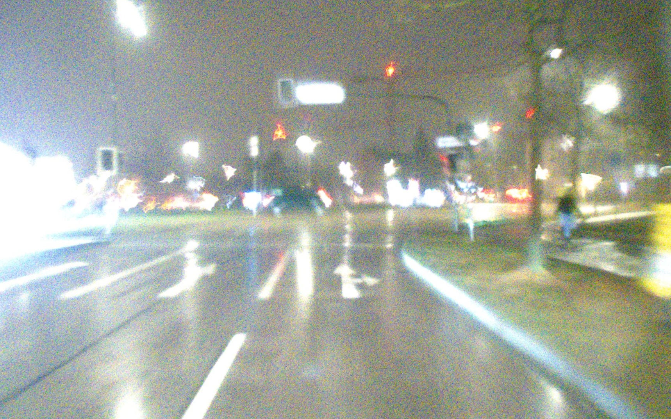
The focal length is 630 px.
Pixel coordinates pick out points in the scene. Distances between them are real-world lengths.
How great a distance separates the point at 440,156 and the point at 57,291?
60.6 feet

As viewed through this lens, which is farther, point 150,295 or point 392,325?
point 150,295

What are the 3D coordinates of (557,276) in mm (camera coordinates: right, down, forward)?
(3631, 1044, 10334)

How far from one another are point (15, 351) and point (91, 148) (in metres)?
17.7

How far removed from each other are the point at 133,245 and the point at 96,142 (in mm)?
4930

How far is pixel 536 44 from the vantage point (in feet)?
32.9

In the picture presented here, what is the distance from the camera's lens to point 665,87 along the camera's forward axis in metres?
13.9

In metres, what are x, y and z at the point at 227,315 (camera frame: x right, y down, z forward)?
(-1.42, 1.33, 8.34)

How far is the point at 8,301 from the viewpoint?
9.60 m

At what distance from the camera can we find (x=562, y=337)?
6332mm

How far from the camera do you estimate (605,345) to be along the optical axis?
5.92 meters

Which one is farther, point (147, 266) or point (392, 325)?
point (147, 266)

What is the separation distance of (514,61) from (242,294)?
6.17 metres

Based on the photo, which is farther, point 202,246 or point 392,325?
point 202,246

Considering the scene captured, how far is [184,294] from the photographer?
10267mm

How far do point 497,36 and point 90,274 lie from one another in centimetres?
908

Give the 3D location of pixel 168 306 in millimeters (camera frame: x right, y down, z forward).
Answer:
(-2356, 1314, 8953)

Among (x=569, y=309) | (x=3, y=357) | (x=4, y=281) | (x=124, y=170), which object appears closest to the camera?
(x=3, y=357)

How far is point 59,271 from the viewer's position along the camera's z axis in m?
13.4

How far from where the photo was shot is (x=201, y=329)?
752 centimetres

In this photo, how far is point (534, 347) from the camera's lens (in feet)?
20.7

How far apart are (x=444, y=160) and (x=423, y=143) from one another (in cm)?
110

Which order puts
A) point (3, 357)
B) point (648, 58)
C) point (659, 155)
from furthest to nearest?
point (659, 155), point (648, 58), point (3, 357)
